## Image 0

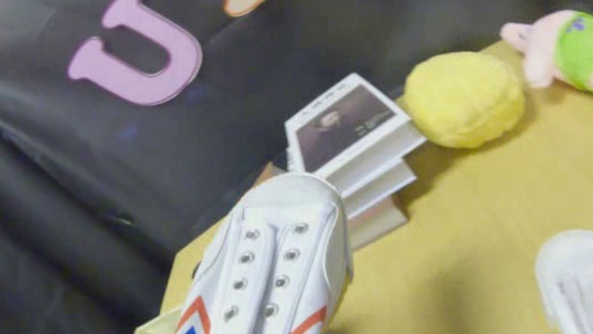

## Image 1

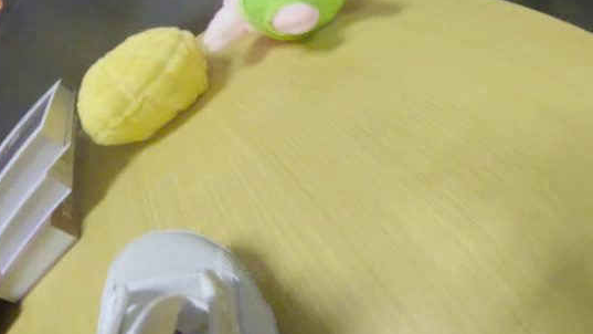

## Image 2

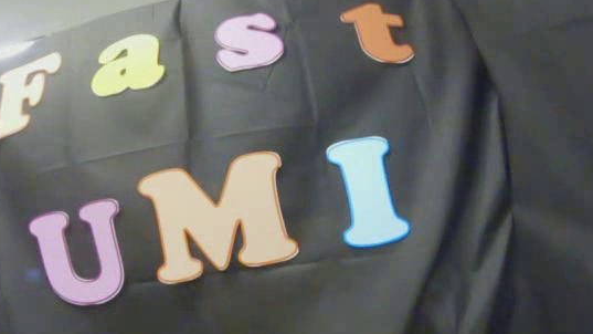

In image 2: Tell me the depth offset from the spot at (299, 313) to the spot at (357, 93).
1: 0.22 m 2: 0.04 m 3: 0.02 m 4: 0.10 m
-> 1
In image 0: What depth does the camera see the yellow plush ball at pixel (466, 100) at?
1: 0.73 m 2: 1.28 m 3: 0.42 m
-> 3
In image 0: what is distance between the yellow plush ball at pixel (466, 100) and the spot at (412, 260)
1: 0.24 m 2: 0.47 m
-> 1
